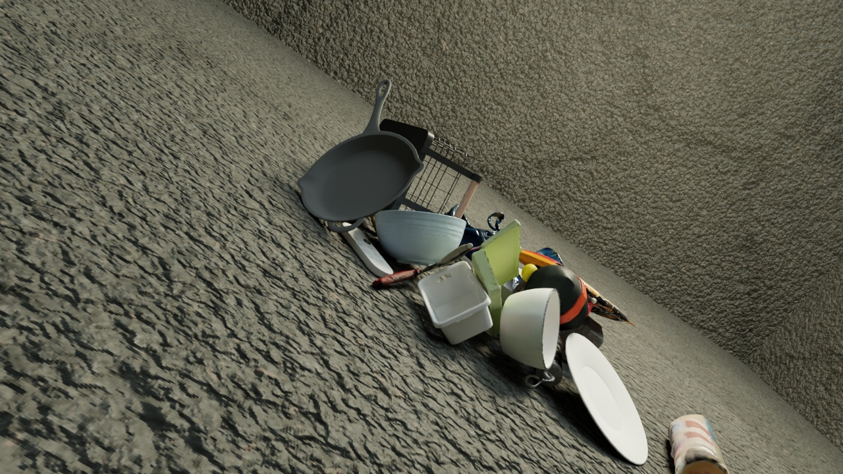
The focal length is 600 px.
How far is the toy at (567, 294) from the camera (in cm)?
95.2
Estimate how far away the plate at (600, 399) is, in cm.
91.3
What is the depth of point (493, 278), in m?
0.866
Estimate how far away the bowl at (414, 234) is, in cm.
97.6
